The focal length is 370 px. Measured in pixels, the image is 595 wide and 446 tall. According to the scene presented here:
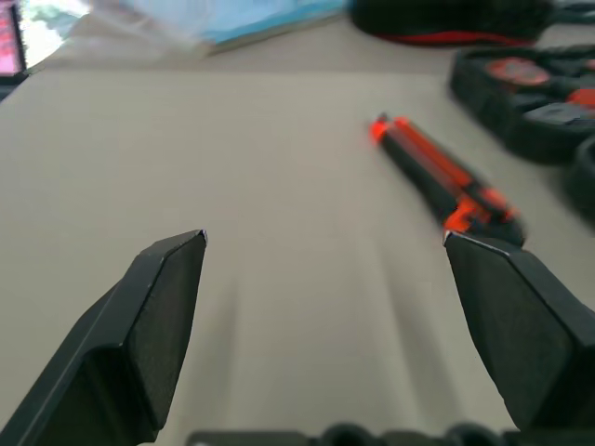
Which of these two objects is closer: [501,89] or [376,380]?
[376,380]

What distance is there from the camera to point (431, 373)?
141 mm

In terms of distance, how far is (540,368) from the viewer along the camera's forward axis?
2.54 inches

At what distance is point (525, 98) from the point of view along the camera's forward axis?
27.3cm

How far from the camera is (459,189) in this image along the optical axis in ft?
0.664

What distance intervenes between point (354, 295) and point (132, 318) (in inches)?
4.73

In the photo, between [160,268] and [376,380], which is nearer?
[160,268]

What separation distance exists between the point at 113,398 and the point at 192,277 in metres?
0.038

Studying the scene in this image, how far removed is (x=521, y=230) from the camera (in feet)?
0.597

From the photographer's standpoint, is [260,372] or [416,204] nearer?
[260,372]

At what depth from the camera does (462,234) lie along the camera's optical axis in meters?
0.098

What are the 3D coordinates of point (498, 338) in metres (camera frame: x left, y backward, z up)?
(-0.043, -0.077, -0.024)

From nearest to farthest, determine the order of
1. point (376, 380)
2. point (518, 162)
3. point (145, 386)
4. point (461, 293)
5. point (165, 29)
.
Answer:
point (145, 386), point (461, 293), point (376, 380), point (518, 162), point (165, 29)

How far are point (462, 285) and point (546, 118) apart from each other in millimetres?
228

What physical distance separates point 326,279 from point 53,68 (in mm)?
357

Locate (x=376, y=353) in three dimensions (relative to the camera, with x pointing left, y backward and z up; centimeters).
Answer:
(-3.2, -14.7, -5.1)

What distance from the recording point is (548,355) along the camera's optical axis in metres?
0.063

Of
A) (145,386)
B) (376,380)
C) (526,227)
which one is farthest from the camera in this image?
(526,227)

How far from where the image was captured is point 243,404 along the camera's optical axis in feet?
0.426

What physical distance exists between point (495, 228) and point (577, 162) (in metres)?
0.074

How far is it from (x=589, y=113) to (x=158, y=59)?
1.251 ft

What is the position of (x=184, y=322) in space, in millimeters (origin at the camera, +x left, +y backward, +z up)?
(26, -85, -23)

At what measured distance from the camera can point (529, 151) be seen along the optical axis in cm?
24.6
